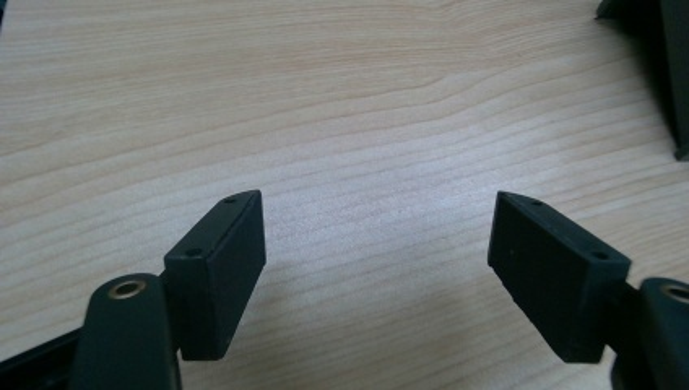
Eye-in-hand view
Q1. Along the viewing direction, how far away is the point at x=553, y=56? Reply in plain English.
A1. The camera sees the point at x=553, y=56 at a depth of 17.3 centimeters.

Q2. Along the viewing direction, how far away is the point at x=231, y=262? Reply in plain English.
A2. The camera sees the point at x=231, y=262 at a depth of 7.6 centimeters.

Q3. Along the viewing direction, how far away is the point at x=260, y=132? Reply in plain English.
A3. The camera sees the point at x=260, y=132 at a depth of 14.2 centimeters.

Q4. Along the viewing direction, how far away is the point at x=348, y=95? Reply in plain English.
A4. The camera sees the point at x=348, y=95 at a depth of 15.4 centimeters.

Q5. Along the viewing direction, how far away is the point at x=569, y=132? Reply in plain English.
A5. The camera sees the point at x=569, y=132 at a depth of 15.2 centimeters.

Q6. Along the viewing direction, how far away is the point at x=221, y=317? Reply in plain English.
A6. The camera sees the point at x=221, y=317 at a depth of 7.1 centimeters.

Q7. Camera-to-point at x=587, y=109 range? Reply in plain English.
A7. From where the picture was taken, the point at x=587, y=109 is about 15.8 centimeters away.

